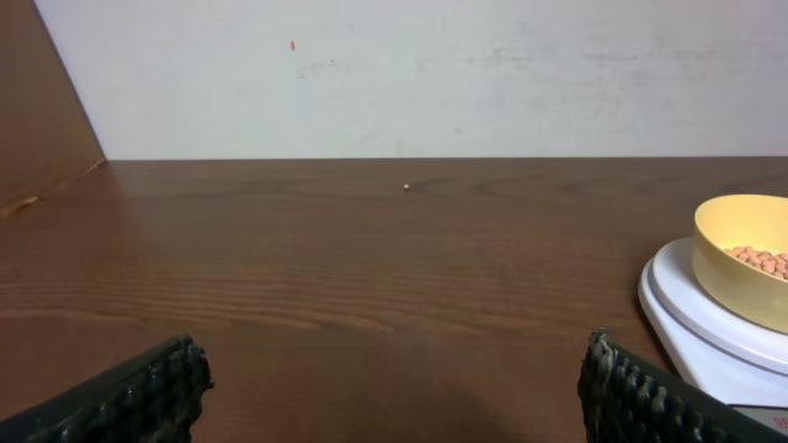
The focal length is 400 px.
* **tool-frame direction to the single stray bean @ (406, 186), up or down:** down
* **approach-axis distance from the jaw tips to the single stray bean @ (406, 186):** 430 mm
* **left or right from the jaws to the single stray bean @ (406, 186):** right
